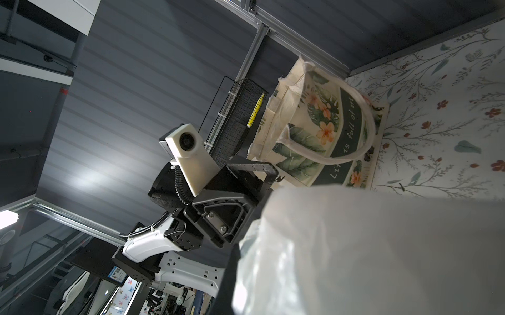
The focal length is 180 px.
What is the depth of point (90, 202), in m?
0.75
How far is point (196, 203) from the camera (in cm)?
19.1
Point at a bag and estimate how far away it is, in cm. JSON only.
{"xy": [318, 137], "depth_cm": 32.6}
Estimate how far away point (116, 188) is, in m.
0.75
